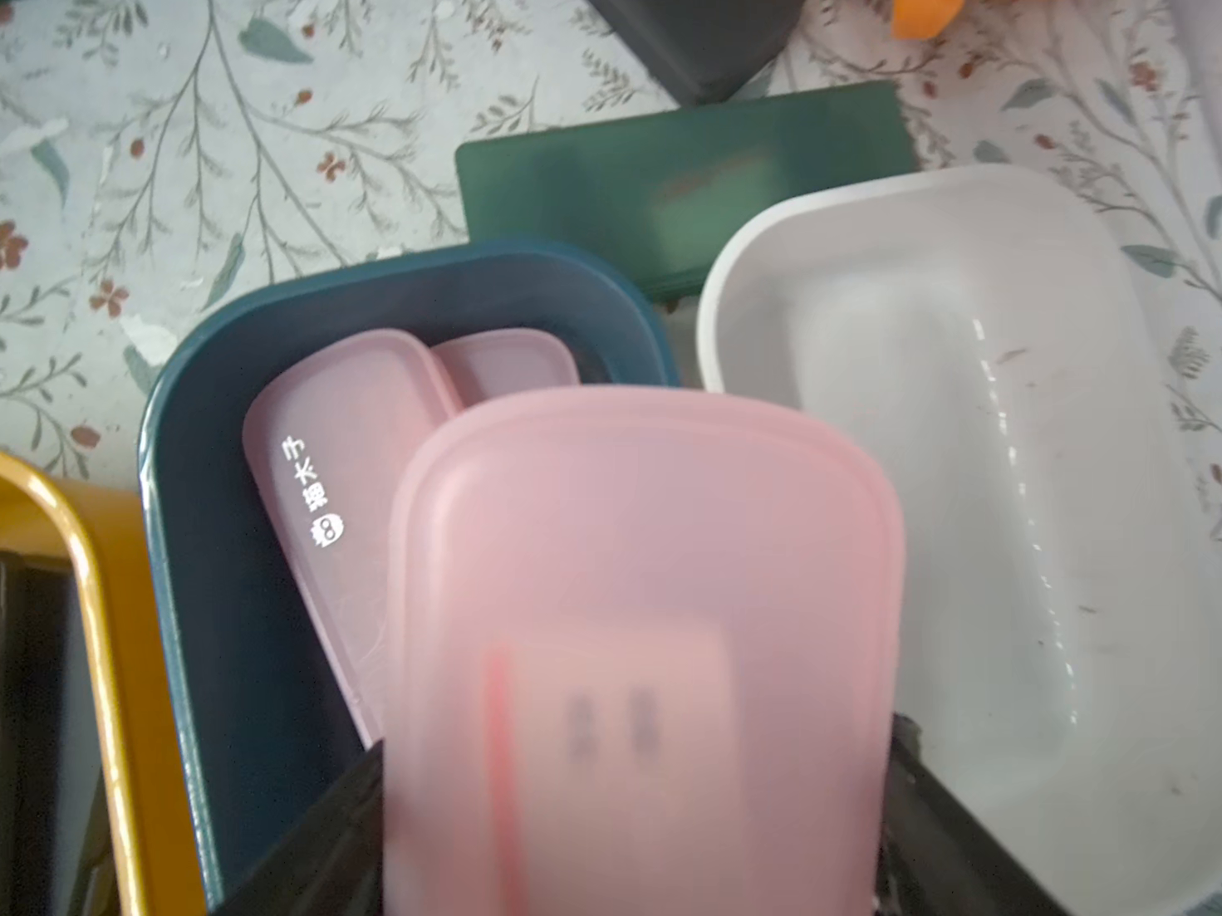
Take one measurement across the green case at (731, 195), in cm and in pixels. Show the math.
Physical span ≈ 20.1 cm
Edge pixels: (471, 236), (916, 167)
Apparent span = √((916 - 471)² + (236 - 167)²) = 450 px
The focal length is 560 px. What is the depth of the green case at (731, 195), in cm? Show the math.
Distance from the camera = focal length · physical span / apparent span = 560 · 20.1 / 450 = 25.0 cm
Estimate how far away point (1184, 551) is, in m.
0.20
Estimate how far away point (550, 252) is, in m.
0.19
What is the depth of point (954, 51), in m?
0.29
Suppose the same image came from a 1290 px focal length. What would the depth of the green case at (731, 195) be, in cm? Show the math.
Distance from the camera = focal length · physical span / apparent span = 1290 · 20.1 / 450 = 57.6 cm
